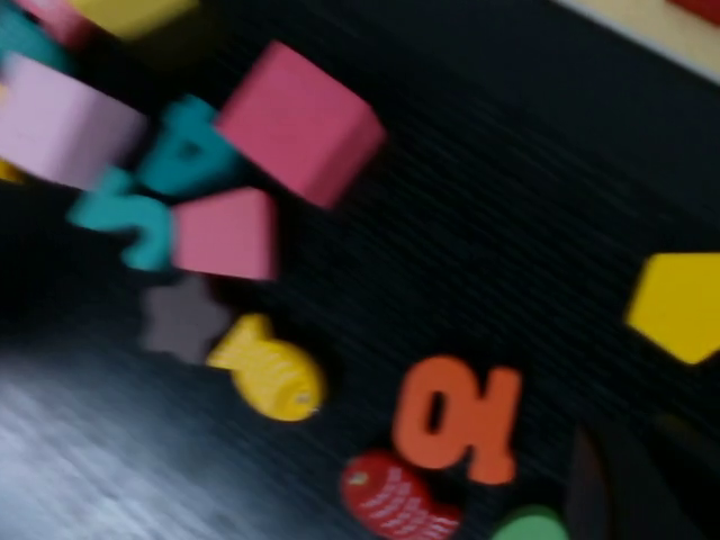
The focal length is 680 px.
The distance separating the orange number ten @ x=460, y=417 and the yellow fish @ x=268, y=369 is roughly 7.5 cm.
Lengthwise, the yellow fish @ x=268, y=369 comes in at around 4.7 cm.
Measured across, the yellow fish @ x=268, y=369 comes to 3.0 cm.
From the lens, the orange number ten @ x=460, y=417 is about 24.9 cm away.
